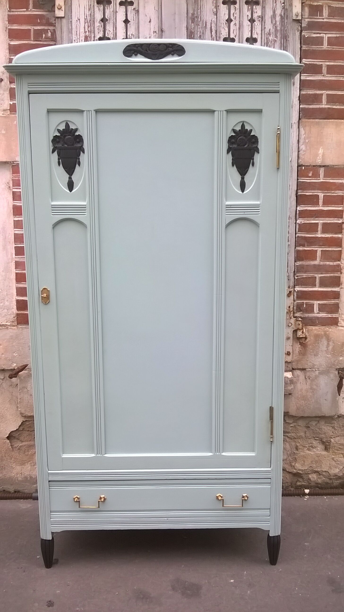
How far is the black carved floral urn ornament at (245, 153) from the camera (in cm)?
199.8
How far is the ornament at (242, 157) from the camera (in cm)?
199.8
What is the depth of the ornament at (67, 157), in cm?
200.0
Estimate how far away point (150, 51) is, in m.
1.91
